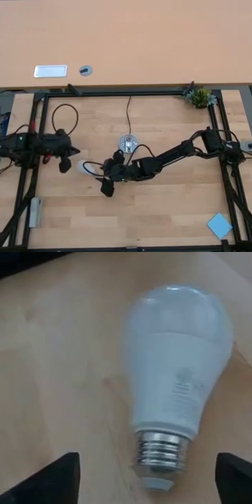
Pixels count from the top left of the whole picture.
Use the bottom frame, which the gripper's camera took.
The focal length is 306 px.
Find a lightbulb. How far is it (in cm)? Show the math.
Position in the image: (176, 380)
Opposite edges: (178, 285), (178, 475)
Size in pixels = 475 - 285 = 190 px
Actual size ≈ 9.6 cm
Distance = focal length · actual size / size in pixels = 306 · 9.6 / 190 = 15.5 cm
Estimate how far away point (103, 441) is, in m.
0.172
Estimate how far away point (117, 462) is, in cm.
16.2
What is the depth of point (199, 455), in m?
0.155
